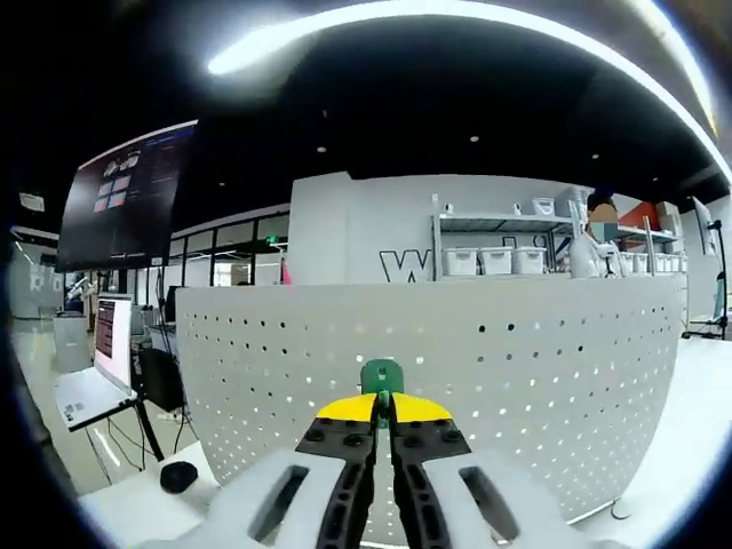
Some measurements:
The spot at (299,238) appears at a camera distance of 2.81 m.
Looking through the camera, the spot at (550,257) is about 2.46 m away.
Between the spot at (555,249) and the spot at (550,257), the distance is 0.14 m.
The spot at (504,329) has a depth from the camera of 0.18 m.
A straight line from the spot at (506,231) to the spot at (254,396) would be 2.91 m long.
